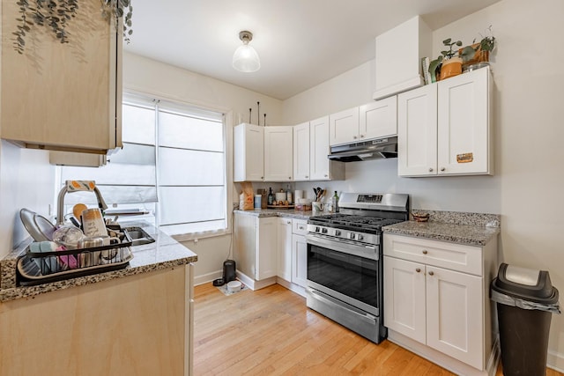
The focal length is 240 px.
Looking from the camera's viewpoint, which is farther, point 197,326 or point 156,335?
point 197,326

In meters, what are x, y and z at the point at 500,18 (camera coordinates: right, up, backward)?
(1.77, 1.37, -1.94)

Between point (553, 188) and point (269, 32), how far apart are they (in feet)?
8.66

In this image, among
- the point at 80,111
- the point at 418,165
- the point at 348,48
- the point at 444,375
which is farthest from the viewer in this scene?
the point at 348,48

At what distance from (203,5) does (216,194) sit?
2.14m

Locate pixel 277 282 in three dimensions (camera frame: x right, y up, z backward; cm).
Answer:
(-6, -126, -319)

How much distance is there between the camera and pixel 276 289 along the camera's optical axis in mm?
3021

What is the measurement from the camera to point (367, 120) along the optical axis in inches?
97.7

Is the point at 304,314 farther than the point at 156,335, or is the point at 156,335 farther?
the point at 304,314

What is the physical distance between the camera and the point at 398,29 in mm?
2223

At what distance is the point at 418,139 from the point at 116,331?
7.93ft

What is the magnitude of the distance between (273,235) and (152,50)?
8.38 feet

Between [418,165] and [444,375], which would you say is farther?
[418,165]

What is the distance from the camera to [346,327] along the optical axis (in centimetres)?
216

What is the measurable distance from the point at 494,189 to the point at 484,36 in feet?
4.27

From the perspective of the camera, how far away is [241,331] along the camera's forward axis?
6.98 ft

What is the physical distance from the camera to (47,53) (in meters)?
0.90

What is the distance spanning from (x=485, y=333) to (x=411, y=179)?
136cm

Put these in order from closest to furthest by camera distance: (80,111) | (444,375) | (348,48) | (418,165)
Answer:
(80,111), (444,375), (418,165), (348,48)

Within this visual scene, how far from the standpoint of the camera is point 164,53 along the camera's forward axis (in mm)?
2701

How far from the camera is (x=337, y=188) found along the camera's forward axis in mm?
3182

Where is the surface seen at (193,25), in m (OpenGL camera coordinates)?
(-0.83, 1.52, -2.23)

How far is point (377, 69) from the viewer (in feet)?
7.81
